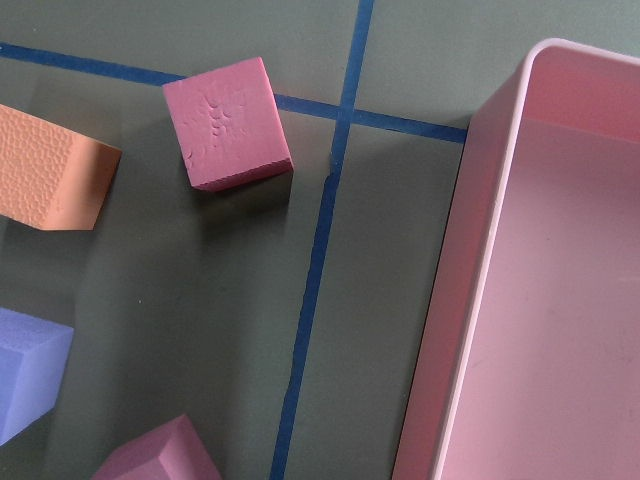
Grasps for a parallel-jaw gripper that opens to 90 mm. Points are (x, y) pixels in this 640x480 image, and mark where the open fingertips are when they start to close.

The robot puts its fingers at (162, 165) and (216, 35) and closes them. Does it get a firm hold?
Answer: No

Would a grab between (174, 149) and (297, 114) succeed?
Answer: Yes

